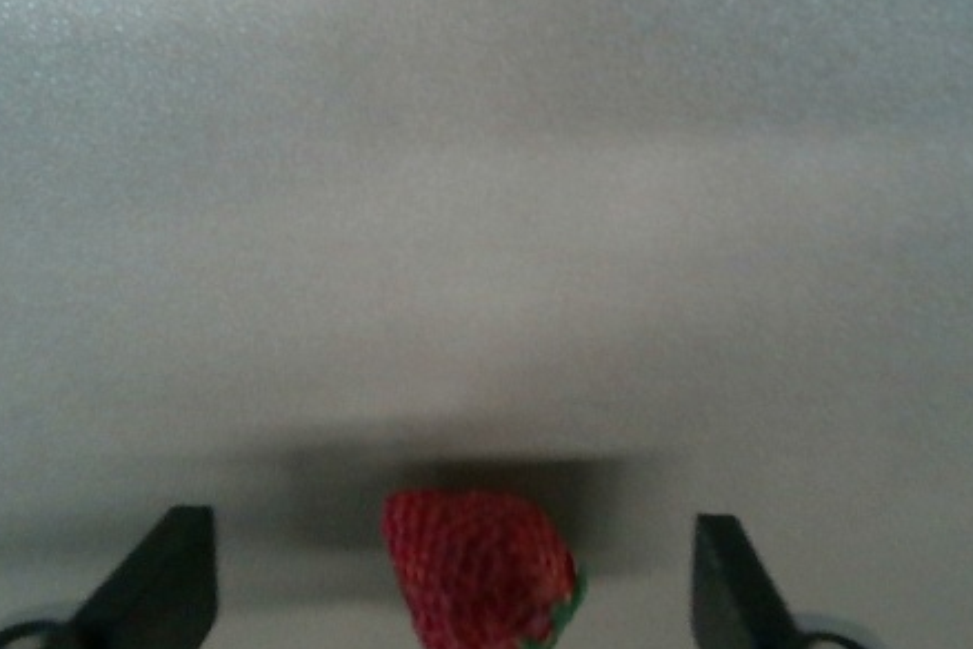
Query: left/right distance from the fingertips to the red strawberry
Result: Right: 0.3 inches.
